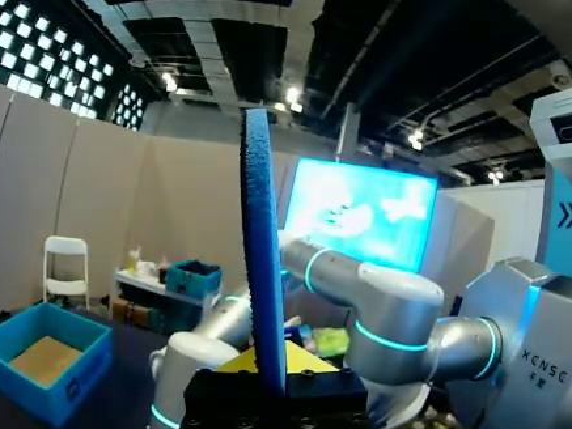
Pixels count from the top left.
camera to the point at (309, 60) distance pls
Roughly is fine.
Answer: 501 centimetres
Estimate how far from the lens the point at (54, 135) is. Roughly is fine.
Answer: 171 centimetres
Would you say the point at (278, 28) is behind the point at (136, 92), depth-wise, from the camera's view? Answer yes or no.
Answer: No
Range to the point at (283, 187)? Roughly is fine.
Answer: 239 centimetres
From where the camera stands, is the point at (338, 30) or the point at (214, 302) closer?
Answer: The point at (214, 302)
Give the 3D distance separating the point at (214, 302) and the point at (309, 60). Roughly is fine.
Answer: 500 centimetres
